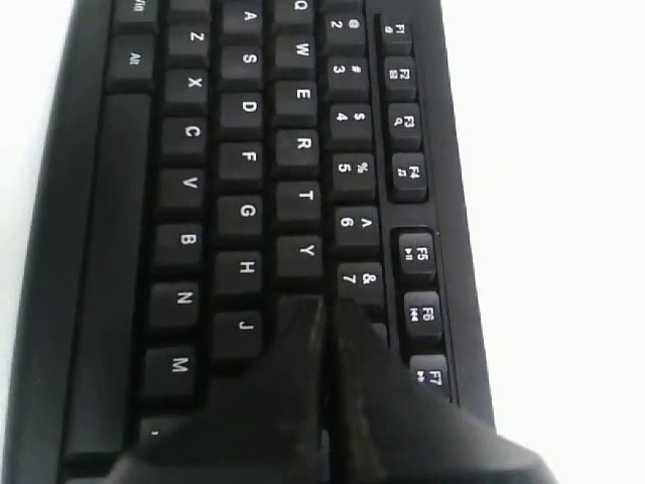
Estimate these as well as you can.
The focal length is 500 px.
What up/down adjustment of the end effector, in its own frame, centers it on the keyboard @ (252, 155)? Report lengths in cm. Positive means up. +3.6
Looking at the image, is the keyboard @ (252, 155) situated on the gripper's left or right? left
Would a 2.8 cm advance of the TCP along its approach vector fall short of the keyboard @ (252, 155)? Yes or no? Yes.
